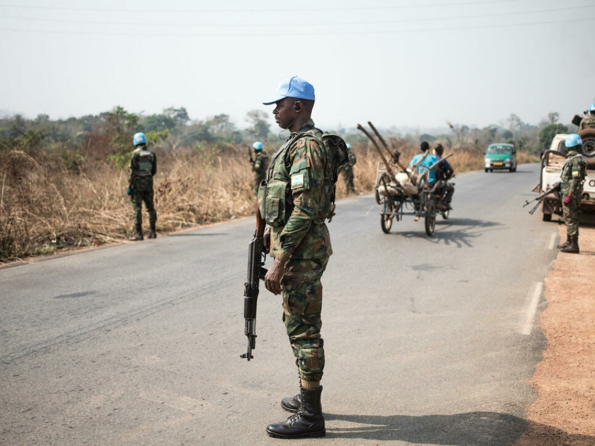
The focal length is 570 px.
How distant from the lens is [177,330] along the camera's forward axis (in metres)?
5.41

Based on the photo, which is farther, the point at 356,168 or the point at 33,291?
the point at 356,168

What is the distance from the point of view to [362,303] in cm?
642

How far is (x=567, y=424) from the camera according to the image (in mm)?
3557

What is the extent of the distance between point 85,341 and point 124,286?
211 centimetres

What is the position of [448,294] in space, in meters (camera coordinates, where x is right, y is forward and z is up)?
(1.83, 6.88, -0.86)

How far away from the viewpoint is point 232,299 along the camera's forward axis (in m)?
6.54

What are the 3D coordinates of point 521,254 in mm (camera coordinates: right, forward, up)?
(3693, 9362, -517)

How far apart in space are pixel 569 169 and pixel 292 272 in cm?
730

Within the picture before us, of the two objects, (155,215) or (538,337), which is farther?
(155,215)

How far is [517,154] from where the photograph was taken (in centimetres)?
5709

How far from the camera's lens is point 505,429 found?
3.49 m

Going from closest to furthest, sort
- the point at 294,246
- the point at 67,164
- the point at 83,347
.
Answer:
the point at 294,246
the point at 83,347
the point at 67,164

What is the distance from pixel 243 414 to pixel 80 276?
480 cm

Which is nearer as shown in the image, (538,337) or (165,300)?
(538,337)

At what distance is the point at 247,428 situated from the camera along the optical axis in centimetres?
353

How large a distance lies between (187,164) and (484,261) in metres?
10.1

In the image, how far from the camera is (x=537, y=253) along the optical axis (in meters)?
9.41

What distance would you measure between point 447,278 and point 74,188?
322 inches

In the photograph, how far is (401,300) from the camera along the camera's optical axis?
658 cm

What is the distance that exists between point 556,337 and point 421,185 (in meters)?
6.01

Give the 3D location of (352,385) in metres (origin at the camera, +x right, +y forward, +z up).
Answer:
(0.40, 4.18, -1.19)

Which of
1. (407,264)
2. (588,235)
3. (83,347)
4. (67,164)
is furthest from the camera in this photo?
(67,164)
